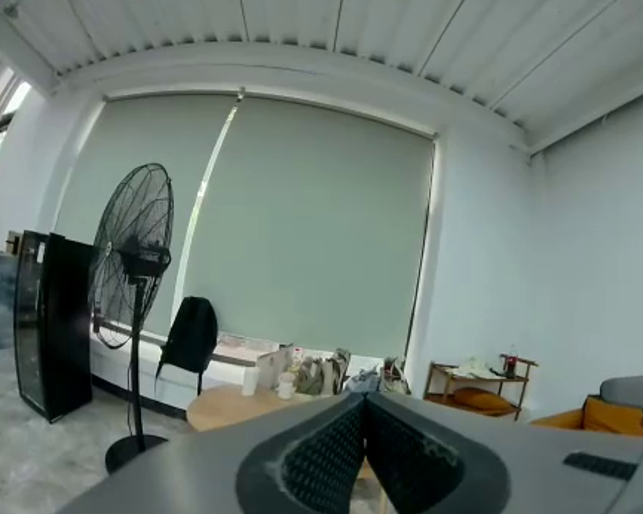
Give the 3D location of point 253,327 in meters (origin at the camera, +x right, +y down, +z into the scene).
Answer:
(-0.481, 0.476, 1.504)

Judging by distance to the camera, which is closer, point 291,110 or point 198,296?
point 198,296

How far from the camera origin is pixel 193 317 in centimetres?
134.4

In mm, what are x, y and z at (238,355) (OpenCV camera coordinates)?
(-619, 693, 1515)

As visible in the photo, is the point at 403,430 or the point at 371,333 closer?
the point at 403,430

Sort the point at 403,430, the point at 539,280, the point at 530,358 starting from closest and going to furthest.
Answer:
1. the point at 403,430
2. the point at 530,358
3. the point at 539,280

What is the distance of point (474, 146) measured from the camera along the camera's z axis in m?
1.627

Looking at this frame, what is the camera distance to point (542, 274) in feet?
4.431

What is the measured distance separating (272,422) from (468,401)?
1.622 metres

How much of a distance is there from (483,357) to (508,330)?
1.085 feet

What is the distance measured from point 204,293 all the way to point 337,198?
1177 millimetres

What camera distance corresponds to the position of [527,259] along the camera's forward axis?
146.1 cm

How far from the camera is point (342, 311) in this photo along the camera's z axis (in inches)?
60.45

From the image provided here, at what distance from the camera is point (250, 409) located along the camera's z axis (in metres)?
0.867

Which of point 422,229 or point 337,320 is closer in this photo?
point 337,320

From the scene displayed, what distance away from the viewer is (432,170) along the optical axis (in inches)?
69.70

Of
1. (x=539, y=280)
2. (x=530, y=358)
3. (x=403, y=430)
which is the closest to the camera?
(x=403, y=430)

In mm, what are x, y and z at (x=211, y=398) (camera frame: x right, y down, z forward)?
(-529, 628, 886)

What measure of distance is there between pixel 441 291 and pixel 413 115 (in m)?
1.548

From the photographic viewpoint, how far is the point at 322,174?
170.3 centimetres

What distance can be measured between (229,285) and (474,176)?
2073 mm

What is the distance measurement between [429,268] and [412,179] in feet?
2.549

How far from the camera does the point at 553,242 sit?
1.305 meters
